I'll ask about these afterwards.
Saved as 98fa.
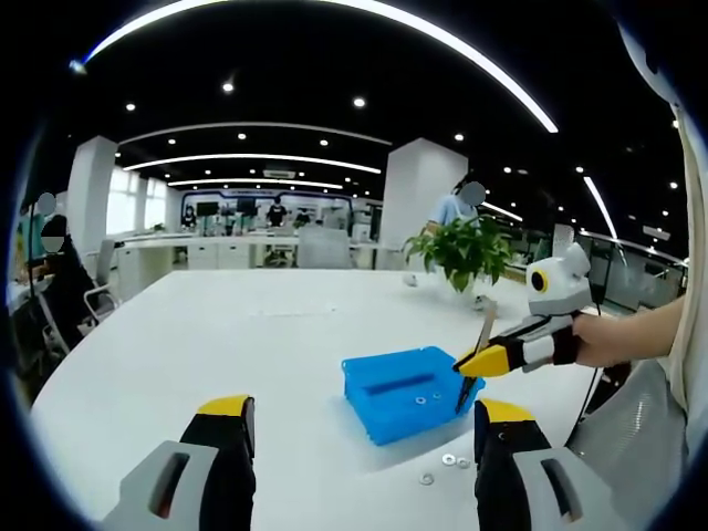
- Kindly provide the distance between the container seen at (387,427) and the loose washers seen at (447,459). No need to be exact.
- approximately 8 centimeters
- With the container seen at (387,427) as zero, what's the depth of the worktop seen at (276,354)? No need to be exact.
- approximately 17 centimeters
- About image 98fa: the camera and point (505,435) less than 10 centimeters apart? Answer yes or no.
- yes
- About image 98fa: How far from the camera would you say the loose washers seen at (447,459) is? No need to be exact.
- approximately 20 centimeters
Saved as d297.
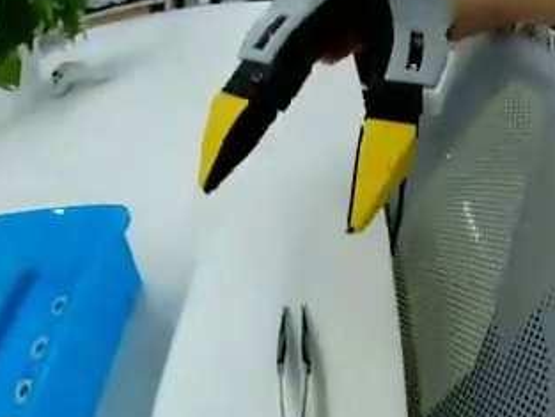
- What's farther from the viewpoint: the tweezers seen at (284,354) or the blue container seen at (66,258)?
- the blue container
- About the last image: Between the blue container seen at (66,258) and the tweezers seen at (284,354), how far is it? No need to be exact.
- approximately 15 centimeters
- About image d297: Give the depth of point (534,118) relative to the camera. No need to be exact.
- approximately 20 centimeters
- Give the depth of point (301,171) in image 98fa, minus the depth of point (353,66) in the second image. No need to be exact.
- 411 centimeters
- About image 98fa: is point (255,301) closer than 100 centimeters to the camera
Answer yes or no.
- yes
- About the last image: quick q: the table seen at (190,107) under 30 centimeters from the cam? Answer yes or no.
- no
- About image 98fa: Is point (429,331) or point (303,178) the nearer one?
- point (429,331)
